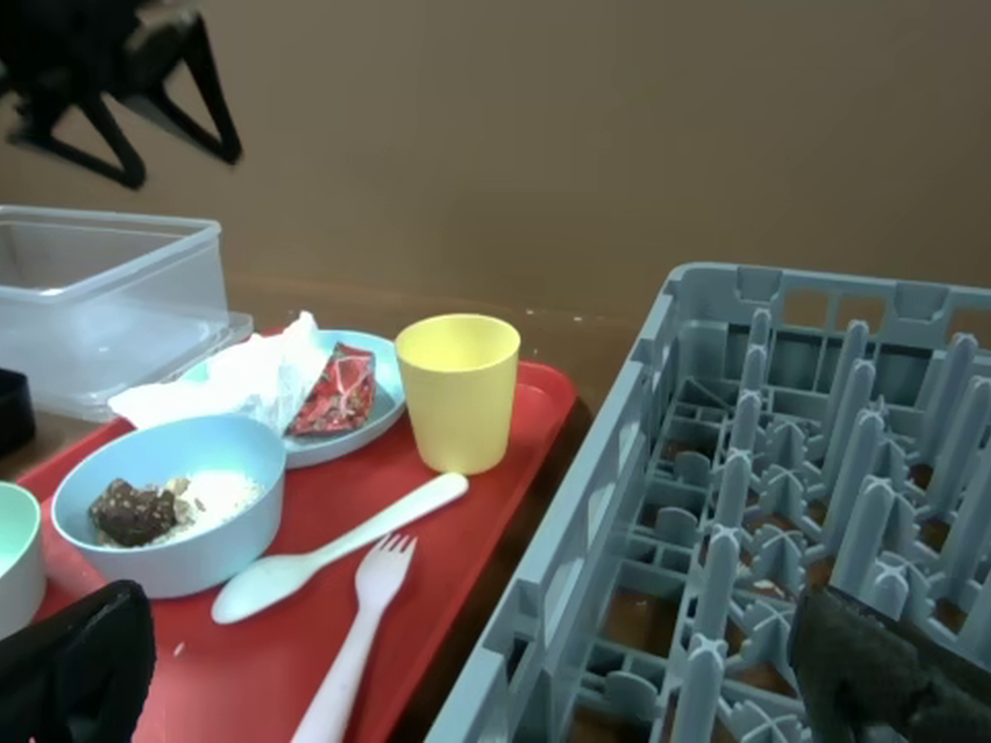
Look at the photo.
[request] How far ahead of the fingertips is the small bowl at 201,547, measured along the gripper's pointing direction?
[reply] Moving straight along its axis, the tool tip reaches the level of the small bowl at 201,547 after 18.4 cm.
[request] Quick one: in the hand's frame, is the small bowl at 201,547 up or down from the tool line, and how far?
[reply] The TCP, moving up or down in the gripper's own frame to center on the small bowl at 201,547, needs to go 14.1 cm down.
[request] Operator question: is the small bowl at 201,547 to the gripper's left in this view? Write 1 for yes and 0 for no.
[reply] 1
